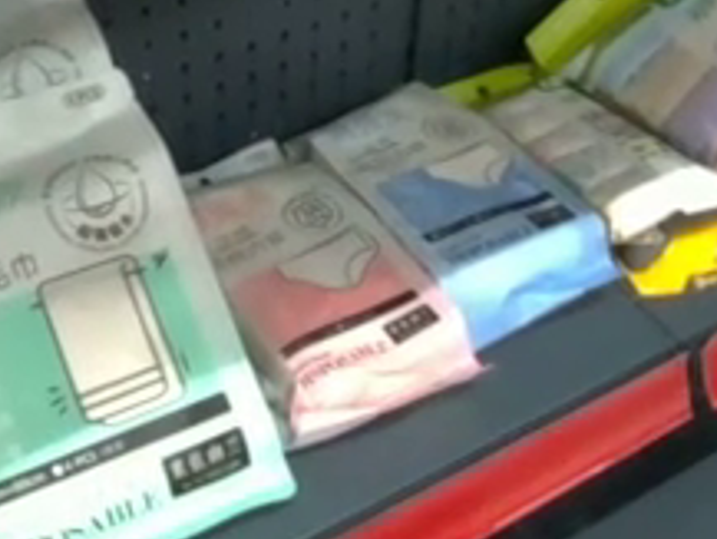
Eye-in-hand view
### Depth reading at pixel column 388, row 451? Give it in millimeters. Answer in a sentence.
It's 591 mm away.

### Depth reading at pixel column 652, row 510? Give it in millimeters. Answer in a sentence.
It's 1035 mm away.

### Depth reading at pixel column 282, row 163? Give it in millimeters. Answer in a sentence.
It's 733 mm away.

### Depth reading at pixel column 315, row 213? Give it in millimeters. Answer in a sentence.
It's 670 mm away.

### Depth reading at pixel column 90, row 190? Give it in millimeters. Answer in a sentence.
It's 555 mm away.

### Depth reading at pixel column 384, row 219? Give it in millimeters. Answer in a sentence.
It's 659 mm away.

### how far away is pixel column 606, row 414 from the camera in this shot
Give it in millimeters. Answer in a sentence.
Pixel column 606, row 414 sits about 641 mm away.

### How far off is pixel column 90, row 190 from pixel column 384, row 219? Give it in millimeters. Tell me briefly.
About 186 mm apart.

